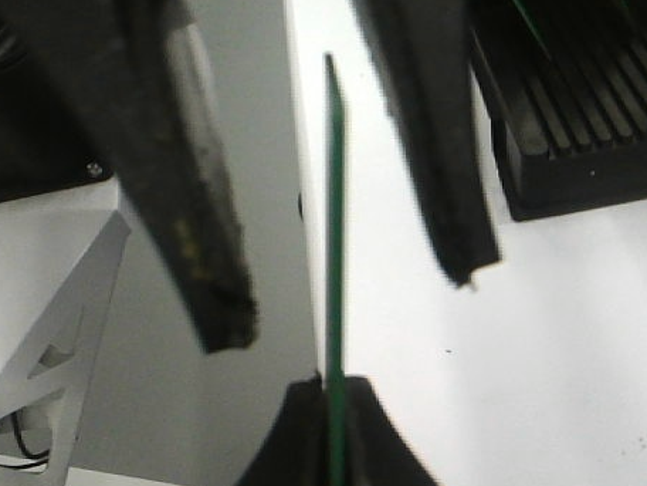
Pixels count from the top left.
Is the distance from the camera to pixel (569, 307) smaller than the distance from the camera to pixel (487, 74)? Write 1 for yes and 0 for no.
1

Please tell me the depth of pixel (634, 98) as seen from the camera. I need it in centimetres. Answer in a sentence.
Pixel (634, 98) sits about 34.7 cm away.

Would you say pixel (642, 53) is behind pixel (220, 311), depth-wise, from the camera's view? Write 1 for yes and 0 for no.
1

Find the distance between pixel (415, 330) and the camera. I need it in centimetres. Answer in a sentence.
It's 33.0 cm away.

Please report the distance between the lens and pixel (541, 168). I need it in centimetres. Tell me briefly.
33.5 cm from the camera.

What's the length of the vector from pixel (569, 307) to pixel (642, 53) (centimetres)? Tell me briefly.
Around 14.4 cm.

